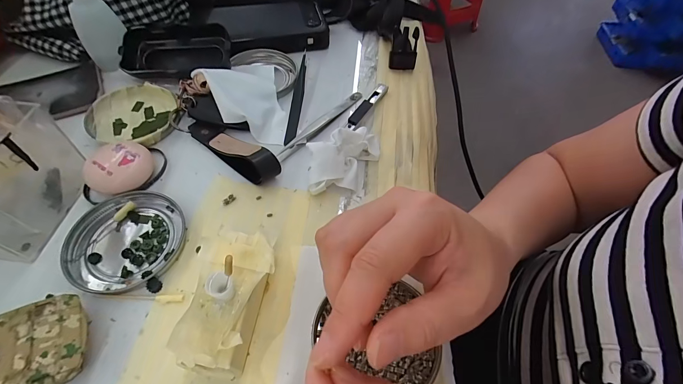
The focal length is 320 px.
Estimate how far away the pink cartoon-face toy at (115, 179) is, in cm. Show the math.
Edges: (83, 185), (167, 160)
Real size ≈ 7.1 cm
Size in the image = √((167 - 83)² + (185 - 160)²) = 88 px
Depth = focal length · real size / size in the image = 320 · 7.1 / 88 = 25.8 cm
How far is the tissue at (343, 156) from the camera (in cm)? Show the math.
Edges: (306, 146), (379, 146)
Real size ≈ 6.3 cm
Size in the image = 379 - 306 = 73 px
Depth = focal length · real size / size in the image = 320 · 6.3 / 73 = 27.6 cm
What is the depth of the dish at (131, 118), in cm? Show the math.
Edges: (85, 114), (175, 114)
Real size ≈ 8.5 cm
Size in the image = 175 - 85 = 90 px
Depth = focal length · real size / size in the image = 320 · 8.5 / 90 = 30.2 cm
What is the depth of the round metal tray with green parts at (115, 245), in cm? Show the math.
Edges: (63, 242), (185, 242)
Real size ≈ 9.0 cm
Size in the image = 185 - 63 = 122 px
Depth = focal length · real size / size in the image = 320 · 9.0 / 122 = 23.6 cm
